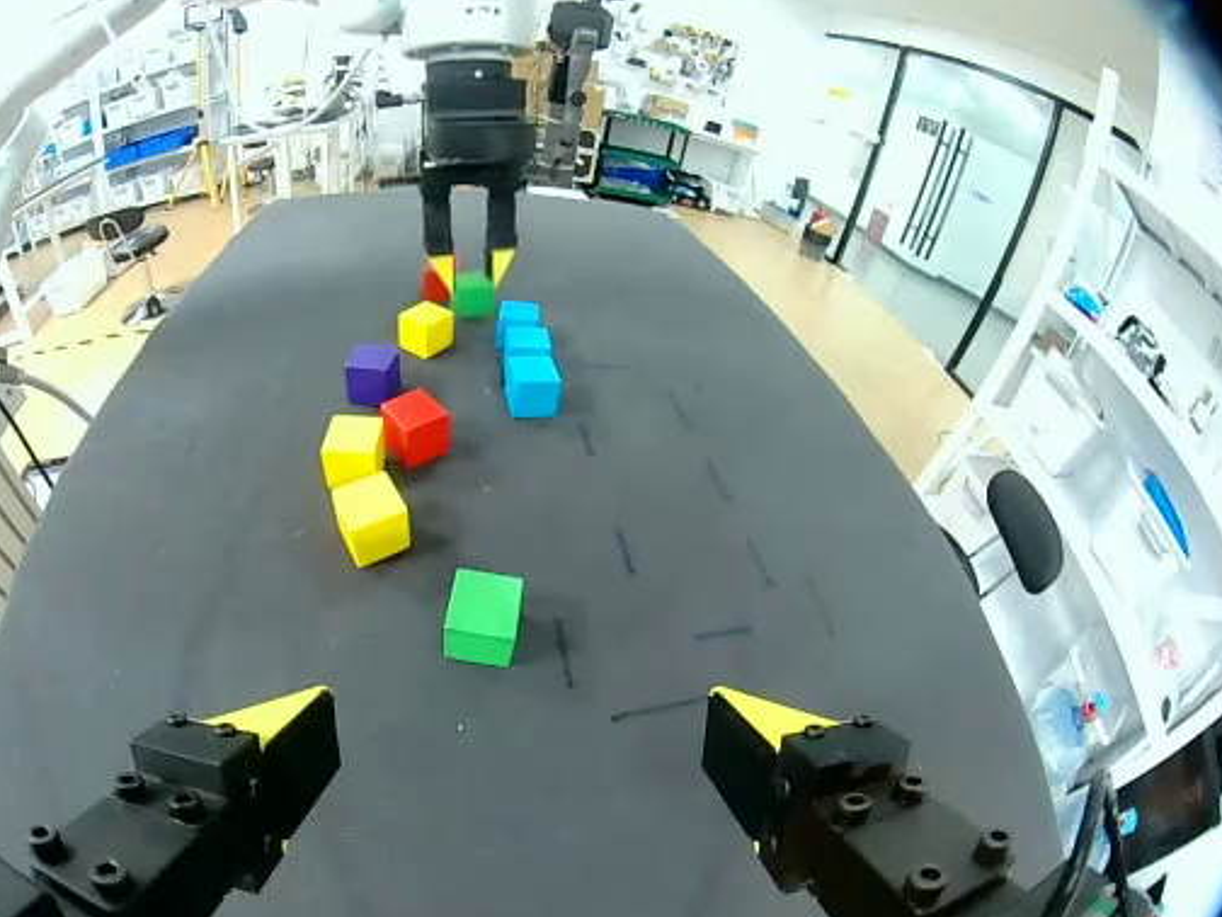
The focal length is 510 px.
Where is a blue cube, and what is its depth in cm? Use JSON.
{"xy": [532, 374], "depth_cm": 32.3}
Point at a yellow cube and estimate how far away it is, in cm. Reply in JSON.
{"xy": [369, 508], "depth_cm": 23.4}
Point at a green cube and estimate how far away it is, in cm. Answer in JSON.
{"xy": [483, 600], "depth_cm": 21.1}
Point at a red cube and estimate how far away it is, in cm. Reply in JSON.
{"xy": [418, 425], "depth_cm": 27.7}
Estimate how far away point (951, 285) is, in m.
2.548
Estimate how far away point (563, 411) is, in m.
0.349
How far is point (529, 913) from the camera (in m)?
0.156
